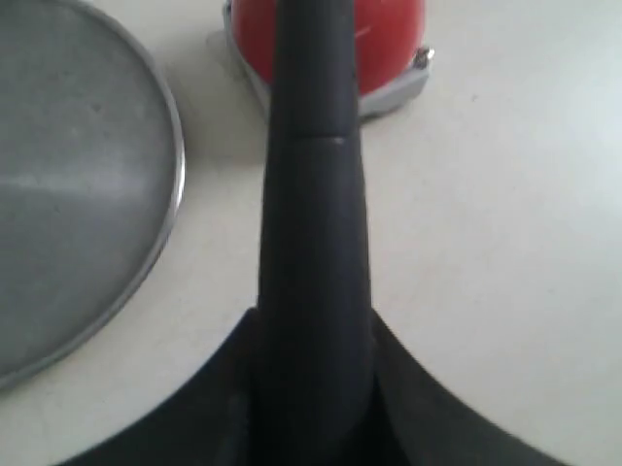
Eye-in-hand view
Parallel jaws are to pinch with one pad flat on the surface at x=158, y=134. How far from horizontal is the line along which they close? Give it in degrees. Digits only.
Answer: 70
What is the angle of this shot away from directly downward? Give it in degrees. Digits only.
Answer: 14
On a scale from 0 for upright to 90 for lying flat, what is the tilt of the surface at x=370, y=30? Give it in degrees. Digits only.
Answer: 50
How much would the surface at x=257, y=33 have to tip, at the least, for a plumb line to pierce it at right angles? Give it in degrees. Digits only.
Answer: 59
